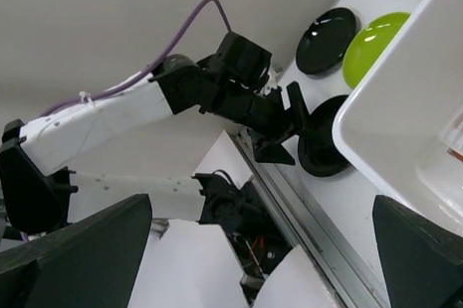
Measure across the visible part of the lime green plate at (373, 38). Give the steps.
Physical size ≈ 13.5 cm
Edge pixels: (343, 77), (392, 13)
Size in the image = √((392 − 343)² + (77 − 13)²) = 81 px
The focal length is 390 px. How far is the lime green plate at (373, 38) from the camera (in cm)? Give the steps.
Depth = focal length × physical size ÷ size in the image = 390 × 13.5 ÷ 81 = 65.0 cm
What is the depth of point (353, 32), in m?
0.728
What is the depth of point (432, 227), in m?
0.104
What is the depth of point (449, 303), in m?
0.083
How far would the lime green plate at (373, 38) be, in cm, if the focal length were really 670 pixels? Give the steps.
Depth = focal length × physical size ÷ size in the image = 670 × 13.5 ÷ 81 = 111.7 cm
